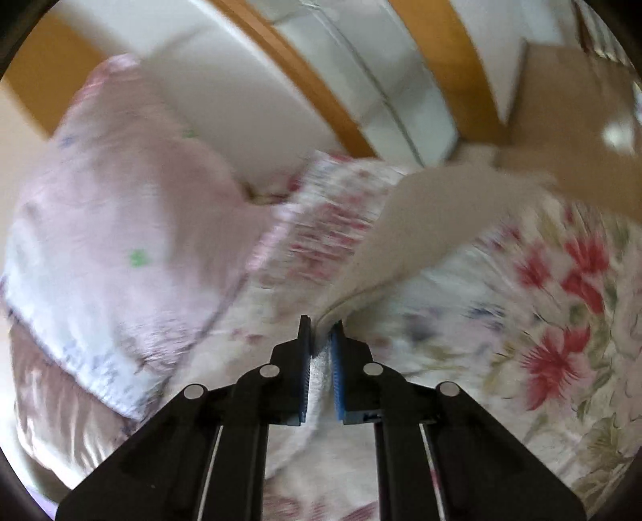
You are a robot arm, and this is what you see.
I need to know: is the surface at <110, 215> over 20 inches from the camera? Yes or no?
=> no
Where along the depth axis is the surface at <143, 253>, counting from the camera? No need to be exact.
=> 9 inches
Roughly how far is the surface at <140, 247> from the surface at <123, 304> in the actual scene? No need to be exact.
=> 3 inches
